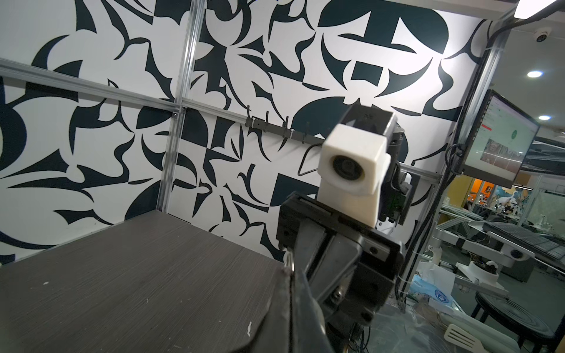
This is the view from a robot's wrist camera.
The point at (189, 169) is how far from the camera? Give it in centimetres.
86.4 centimetres.
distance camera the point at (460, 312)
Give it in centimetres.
64.0 centimetres.
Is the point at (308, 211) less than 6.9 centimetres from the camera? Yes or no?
No.
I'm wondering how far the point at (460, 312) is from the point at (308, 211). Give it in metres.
0.824 metres.
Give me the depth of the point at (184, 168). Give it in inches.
34.2 inches.
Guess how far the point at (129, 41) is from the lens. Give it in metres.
0.593 metres.
